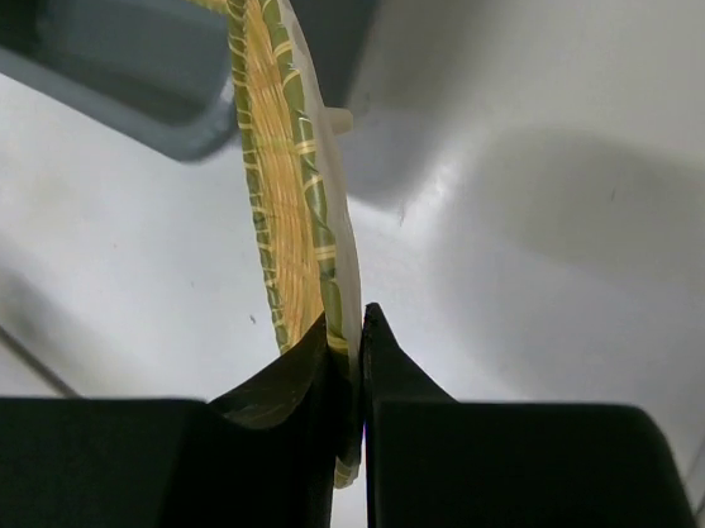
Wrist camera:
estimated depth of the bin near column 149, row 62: 499 millimeters
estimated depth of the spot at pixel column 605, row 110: 304 millimeters
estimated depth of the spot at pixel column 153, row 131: 298 millimeters
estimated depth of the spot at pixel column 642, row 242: 298 millimeters
